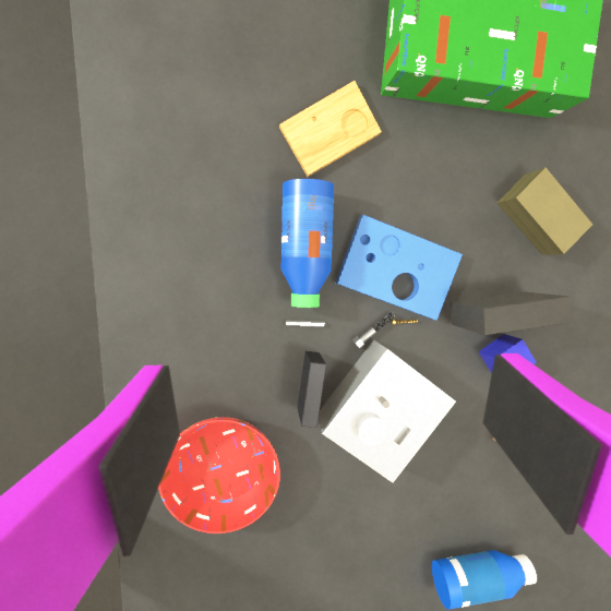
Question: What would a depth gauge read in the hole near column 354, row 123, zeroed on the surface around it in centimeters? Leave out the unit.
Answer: 0.5

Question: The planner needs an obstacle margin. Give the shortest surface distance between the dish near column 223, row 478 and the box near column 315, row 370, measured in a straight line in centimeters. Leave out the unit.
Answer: 4.1

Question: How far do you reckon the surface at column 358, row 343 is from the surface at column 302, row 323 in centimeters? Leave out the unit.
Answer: 6.7

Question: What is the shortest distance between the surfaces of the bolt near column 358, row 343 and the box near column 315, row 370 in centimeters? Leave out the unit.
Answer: 4.1

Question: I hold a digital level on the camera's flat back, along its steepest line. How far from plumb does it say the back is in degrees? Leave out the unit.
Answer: 81

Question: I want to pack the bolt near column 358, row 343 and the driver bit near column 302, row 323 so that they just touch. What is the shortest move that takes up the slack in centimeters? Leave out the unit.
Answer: 3.6

